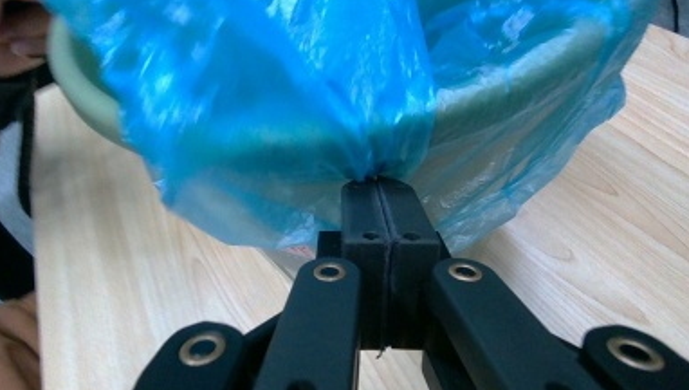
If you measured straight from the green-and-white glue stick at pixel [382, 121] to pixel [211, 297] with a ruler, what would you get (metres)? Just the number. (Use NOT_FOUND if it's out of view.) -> NOT_FOUND
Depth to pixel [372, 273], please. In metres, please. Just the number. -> 0.078
